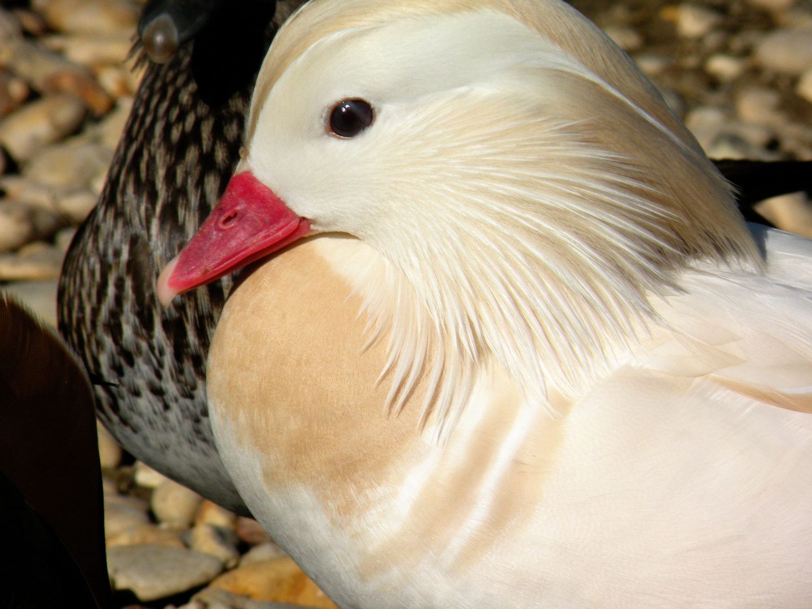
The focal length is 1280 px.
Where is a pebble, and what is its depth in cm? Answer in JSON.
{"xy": [159, 570], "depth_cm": 39.0}
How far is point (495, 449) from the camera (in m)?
0.267
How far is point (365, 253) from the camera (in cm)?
29.1
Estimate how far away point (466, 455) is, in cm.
26.7
